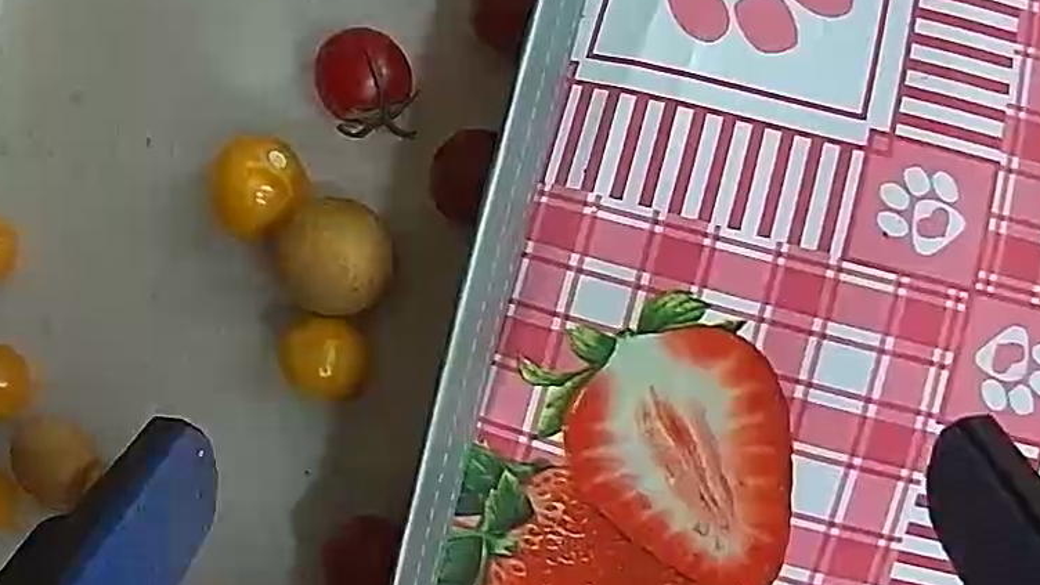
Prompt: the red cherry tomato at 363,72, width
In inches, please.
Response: Best guess: 0.9 inches.

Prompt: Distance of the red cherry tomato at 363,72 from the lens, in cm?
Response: 18.1 centimetres, roughly.

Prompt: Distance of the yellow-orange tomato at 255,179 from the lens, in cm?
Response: The depth is 18.0 centimetres.

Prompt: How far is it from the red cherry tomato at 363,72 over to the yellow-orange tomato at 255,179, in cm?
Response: Roughly 3.4 centimetres in a straight line.

